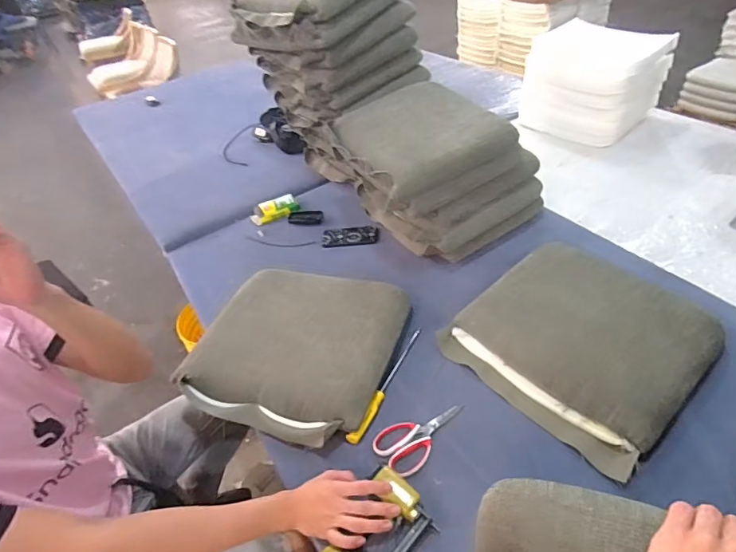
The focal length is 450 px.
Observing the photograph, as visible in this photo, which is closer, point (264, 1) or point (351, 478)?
point (351, 478)

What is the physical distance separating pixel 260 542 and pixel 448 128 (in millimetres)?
1042

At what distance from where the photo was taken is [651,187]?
66.39 inches

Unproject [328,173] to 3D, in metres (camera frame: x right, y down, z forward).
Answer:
(-0.148, -0.394, 1.759)

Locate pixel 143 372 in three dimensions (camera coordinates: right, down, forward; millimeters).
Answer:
(-441, 190, 941)

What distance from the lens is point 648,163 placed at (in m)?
1.851

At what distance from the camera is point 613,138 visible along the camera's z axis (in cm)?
193.2

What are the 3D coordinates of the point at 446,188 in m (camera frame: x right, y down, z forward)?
(0.202, -0.223, 1.142)

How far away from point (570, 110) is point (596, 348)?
1.581m

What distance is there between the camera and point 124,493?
94.1 cm

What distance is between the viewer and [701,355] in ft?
2.802

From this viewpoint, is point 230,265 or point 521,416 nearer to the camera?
point 521,416

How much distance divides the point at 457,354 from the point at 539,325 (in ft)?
0.616

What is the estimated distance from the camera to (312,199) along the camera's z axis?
5.229ft

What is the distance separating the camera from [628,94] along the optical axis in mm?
1890

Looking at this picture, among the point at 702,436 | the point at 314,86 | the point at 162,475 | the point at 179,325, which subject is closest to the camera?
the point at 702,436

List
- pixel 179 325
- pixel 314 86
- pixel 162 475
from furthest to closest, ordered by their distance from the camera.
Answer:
pixel 179 325 > pixel 314 86 > pixel 162 475

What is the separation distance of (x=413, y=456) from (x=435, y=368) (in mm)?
206

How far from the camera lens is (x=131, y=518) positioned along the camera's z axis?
68.0cm

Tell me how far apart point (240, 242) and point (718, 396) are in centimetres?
132.3

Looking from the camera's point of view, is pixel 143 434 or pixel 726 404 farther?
pixel 143 434

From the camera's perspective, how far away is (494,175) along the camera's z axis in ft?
3.888

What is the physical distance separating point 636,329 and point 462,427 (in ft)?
1.358
